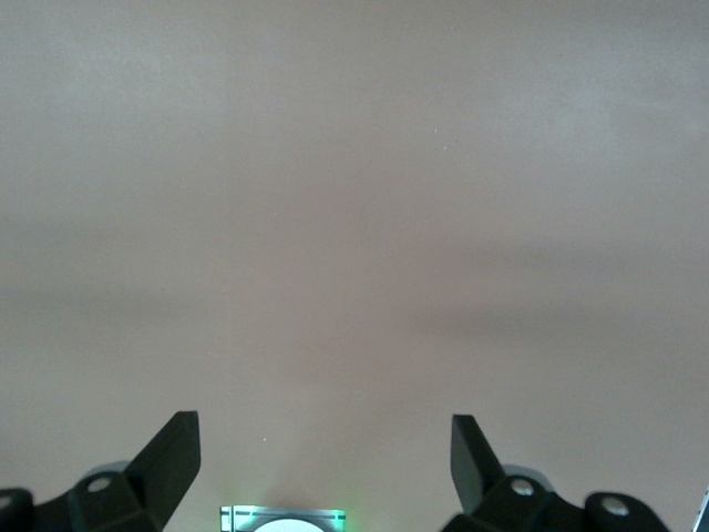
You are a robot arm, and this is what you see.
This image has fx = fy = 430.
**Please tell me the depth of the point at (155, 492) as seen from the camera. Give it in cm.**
12 centimeters

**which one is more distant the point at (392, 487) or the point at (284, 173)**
the point at (392, 487)

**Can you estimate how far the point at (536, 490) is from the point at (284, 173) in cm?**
47 centimeters

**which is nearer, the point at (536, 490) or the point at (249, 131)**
the point at (536, 490)

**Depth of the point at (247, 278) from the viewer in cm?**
55 centimeters

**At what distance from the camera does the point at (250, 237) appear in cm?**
54 centimeters

